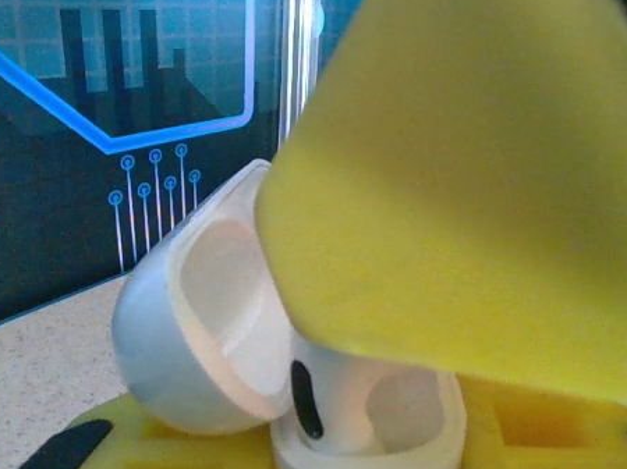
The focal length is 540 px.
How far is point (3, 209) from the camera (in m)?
0.528
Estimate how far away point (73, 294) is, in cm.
59.4
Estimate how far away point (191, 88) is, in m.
0.669
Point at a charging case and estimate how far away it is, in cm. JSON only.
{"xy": [201, 331], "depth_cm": 4.8}
